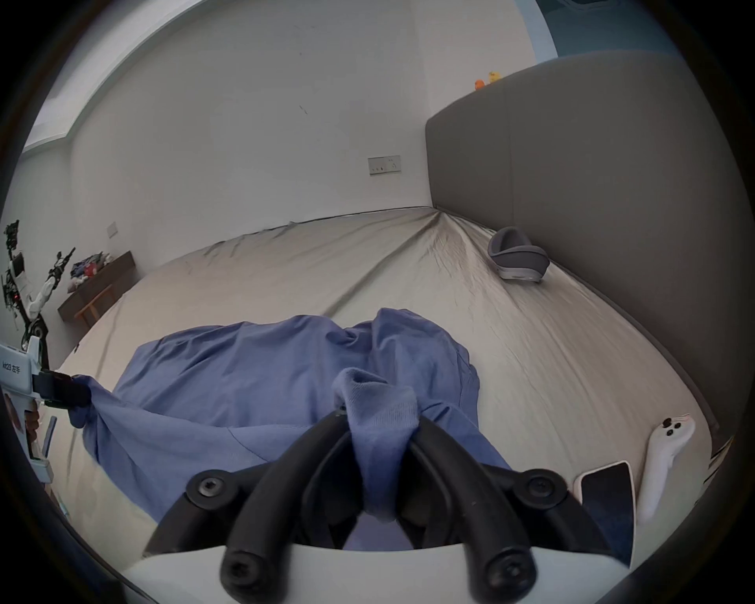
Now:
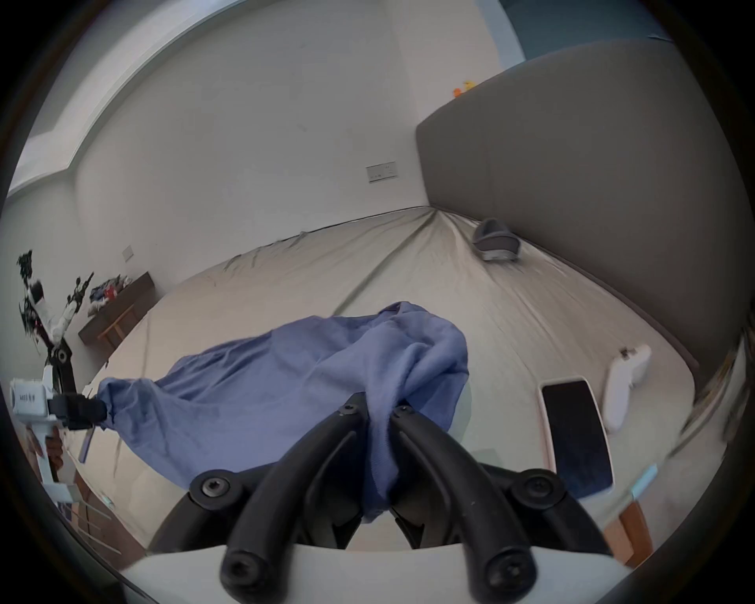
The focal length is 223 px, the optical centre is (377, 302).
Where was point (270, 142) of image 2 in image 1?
[267, 122]
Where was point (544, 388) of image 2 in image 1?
[581, 474]
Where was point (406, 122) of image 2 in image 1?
[416, 115]
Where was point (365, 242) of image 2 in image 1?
[358, 239]
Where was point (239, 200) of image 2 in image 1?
[228, 182]
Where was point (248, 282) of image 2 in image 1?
[221, 274]
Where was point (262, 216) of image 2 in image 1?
[250, 201]
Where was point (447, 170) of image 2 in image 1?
[458, 169]
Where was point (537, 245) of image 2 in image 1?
[564, 268]
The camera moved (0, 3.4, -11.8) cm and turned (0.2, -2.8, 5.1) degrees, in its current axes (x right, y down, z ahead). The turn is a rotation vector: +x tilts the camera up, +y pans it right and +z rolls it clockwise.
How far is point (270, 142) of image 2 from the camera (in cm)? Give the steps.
Match in image 1: (267, 122)
Lens distortion: too large to triangulate
Depth by eye ≈ 100.9 cm
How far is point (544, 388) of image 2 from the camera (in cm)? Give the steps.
Match in image 1: (581, 474)
Lens distortion: too large to triangulate
Depth by eye ≈ 20.8 cm
